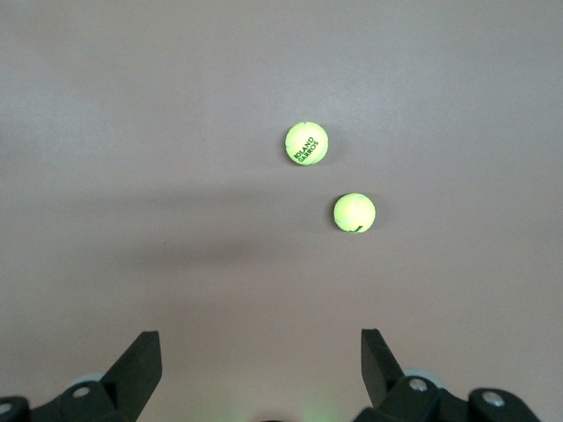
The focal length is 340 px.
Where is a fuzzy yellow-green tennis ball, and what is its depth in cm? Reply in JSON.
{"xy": [308, 138], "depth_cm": 52.6}
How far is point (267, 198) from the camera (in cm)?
60.5
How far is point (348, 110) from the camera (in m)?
0.574
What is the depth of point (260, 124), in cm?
57.9
